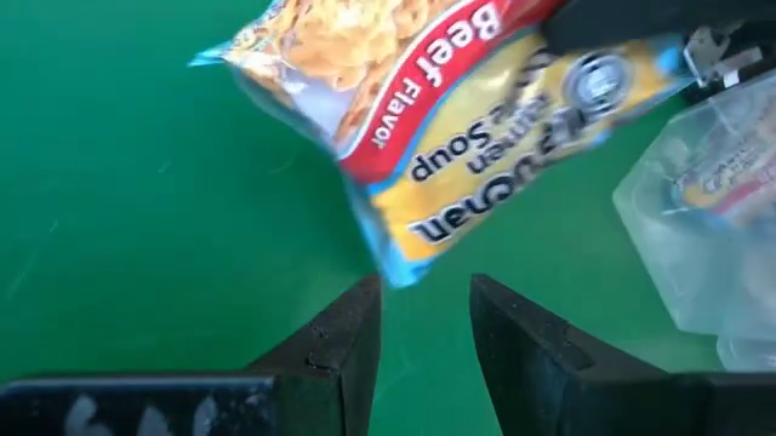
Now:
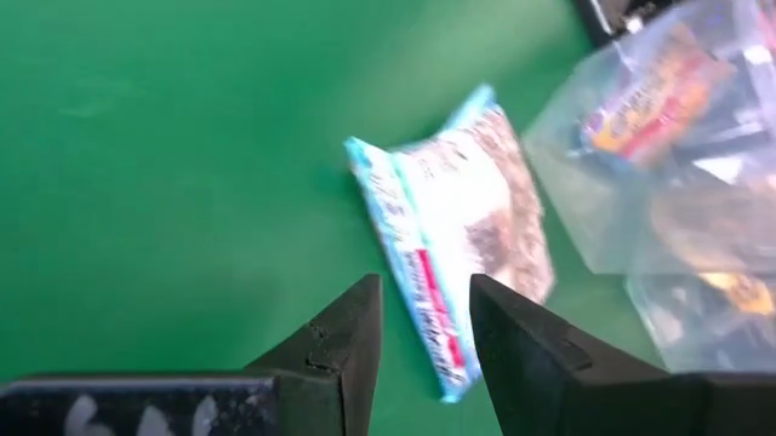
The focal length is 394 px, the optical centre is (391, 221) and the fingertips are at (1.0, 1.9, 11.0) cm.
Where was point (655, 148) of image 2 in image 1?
[752, 206]
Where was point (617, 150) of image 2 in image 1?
[711, 206]
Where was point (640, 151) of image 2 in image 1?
[736, 208]
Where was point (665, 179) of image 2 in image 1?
[765, 240]
